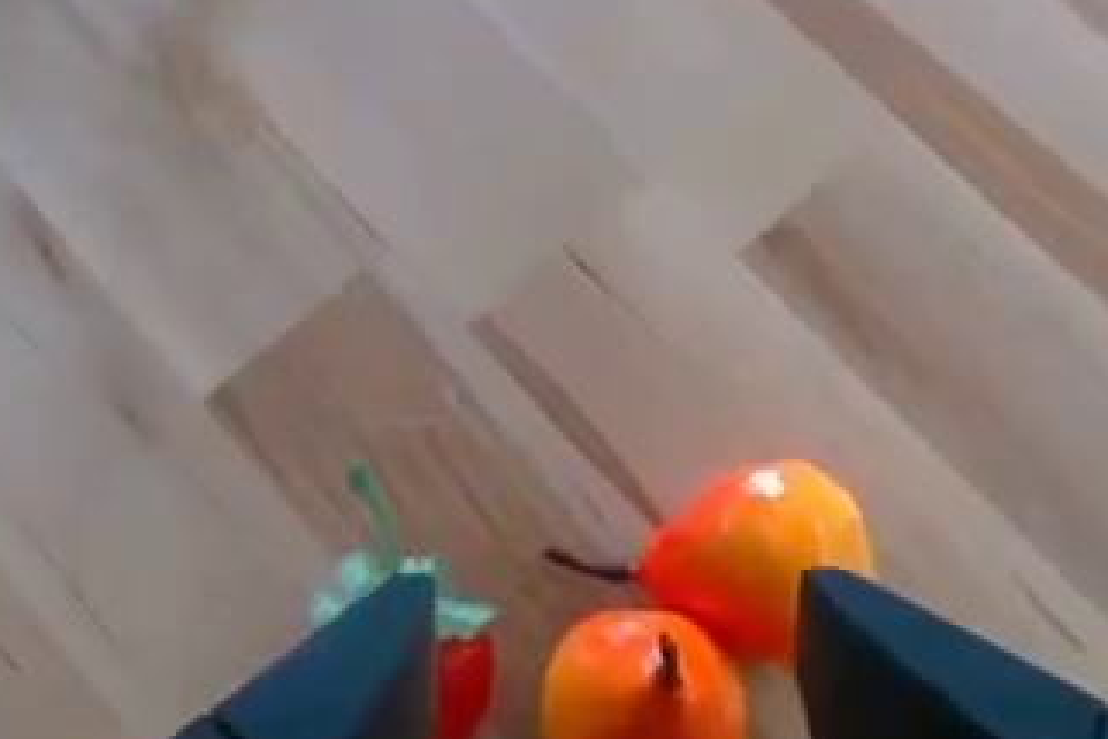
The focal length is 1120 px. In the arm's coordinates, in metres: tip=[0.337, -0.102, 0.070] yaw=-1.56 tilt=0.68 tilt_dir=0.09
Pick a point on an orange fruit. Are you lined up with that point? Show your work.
Orange fruit: at (640, 699)
Spot straight below the gripper: (628, 659)
Error right in the image ~ 0.001 m
Error up in the image ~ -0.006 m
Image right, in the arm's axes = (cos(yaw), sin(yaw)) = (cos(-1.56), sin(-1.56)) = (0.011, -1.000)
Image up, in the arm's axes = (-sin(yaw), cos(yaw)) = (1.000, 0.011)
Move = error right * image right + error up * image up = 0.001 * (0.011, -1.000) + (-0.006) * (1.000, 0.011) = (-0.006, -0.001) m
New position = tip + move = (0.337, -0.102) + (-0.006, -0.001) = (0.331, -0.103) m
Distance to move = sqrt((-0.006)**2 + (-0.001)**2) = 0.006 m
Lined up (within 0.02 m)? 0.006 < 0.02, so yes
